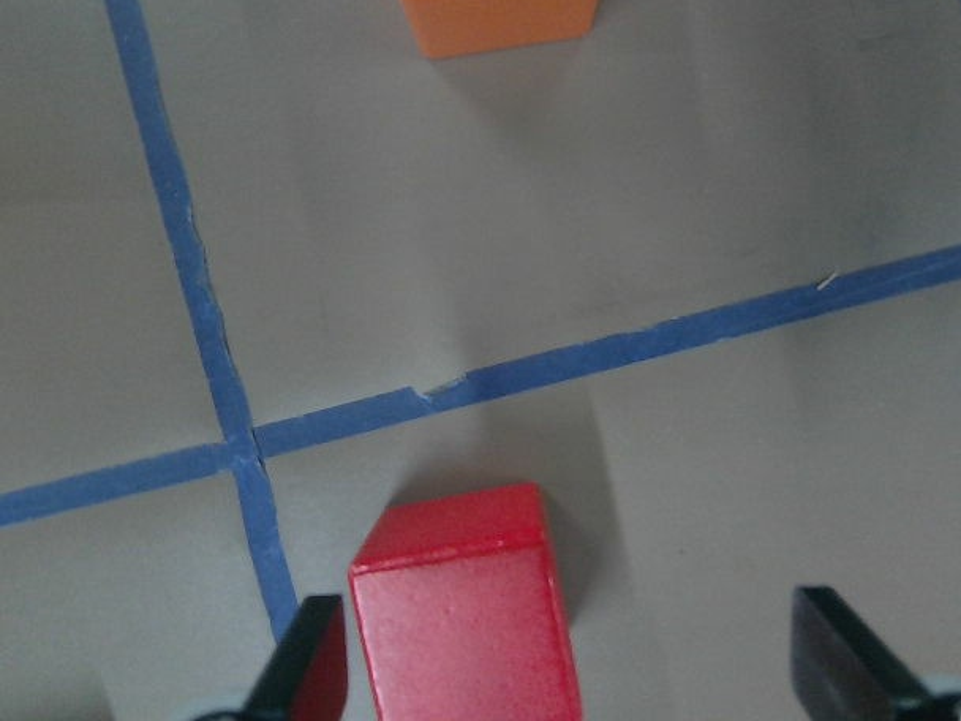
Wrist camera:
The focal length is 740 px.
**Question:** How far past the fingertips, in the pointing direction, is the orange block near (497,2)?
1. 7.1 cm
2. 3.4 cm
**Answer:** 2.

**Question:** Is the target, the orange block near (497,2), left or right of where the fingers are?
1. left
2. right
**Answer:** 1.

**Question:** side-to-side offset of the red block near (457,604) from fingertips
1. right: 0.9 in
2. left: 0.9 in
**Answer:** 2.

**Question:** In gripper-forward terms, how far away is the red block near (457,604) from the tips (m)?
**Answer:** 0.011 m

